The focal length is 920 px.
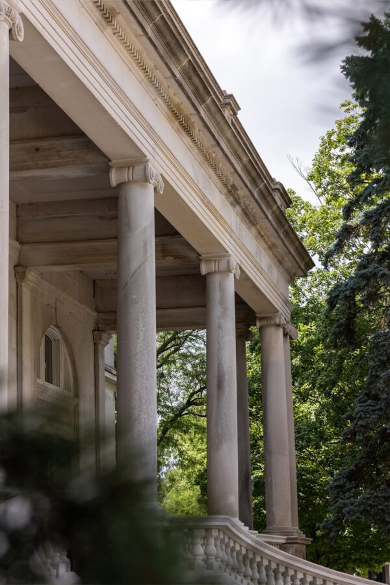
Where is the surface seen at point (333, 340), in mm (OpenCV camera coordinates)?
(6133, 2111, 40562)

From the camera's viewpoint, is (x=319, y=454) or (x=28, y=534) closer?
(x=28, y=534)

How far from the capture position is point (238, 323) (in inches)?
1686

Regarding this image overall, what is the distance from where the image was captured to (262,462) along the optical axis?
190 ft

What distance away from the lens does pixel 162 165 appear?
25.0 meters

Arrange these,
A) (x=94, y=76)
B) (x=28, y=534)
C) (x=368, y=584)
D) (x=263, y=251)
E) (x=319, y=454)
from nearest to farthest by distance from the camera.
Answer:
1. (x=28, y=534)
2. (x=94, y=76)
3. (x=368, y=584)
4. (x=263, y=251)
5. (x=319, y=454)

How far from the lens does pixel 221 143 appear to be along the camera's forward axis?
29.2m

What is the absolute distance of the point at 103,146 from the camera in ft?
75.3

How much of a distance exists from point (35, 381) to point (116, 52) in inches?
625

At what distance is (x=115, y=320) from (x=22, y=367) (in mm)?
9779

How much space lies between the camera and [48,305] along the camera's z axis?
37156 millimetres

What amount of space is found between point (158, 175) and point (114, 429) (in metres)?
21.9

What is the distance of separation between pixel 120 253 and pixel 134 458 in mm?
20887

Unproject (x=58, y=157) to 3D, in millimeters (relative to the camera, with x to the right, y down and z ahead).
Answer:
(-3658, -3623, 24656)

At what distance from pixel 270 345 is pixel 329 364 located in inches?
521

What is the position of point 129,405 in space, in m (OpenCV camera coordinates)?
(-1.58, 2.72, 22.05)

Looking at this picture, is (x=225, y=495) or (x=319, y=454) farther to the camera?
(x=319, y=454)

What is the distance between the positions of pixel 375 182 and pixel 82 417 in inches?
1368

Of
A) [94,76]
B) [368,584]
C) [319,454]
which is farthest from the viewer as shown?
[319,454]

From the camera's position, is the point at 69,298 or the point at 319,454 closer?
the point at 69,298

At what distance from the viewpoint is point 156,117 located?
80.4 feet

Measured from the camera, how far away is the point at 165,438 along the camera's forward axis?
5656 millimetres

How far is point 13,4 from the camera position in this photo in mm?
16109
